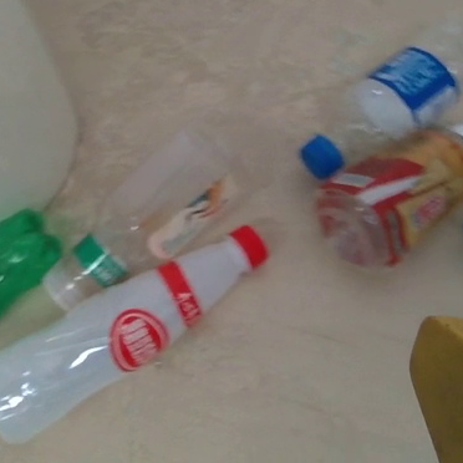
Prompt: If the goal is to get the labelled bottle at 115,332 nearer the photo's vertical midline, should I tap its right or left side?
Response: left

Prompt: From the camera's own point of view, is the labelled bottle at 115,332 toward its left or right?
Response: left

